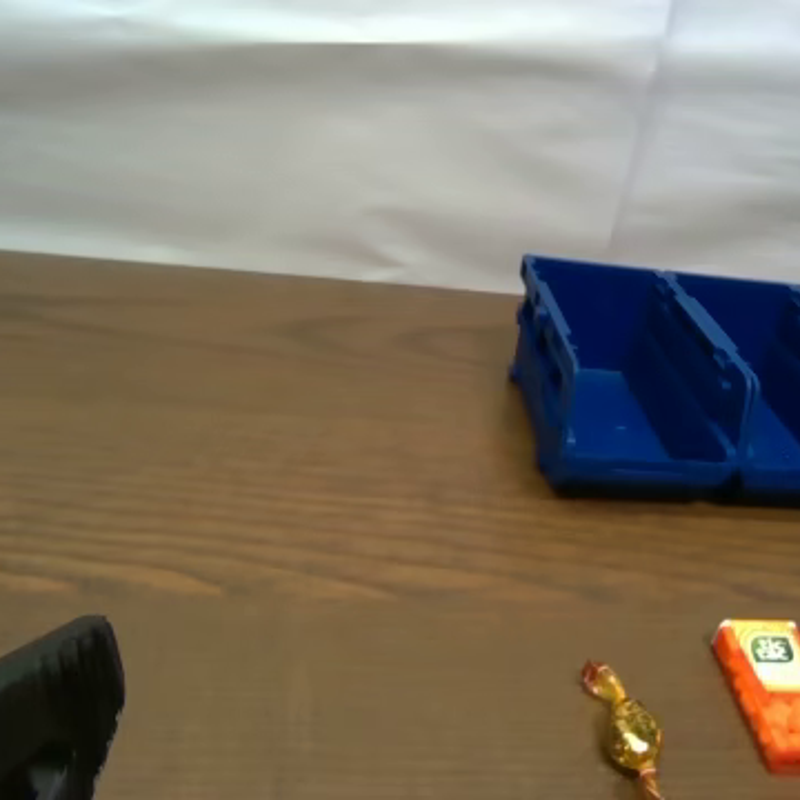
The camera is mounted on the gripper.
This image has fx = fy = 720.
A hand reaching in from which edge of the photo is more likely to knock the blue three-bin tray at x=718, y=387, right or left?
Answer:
right
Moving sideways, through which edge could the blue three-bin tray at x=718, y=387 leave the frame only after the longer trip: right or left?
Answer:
left
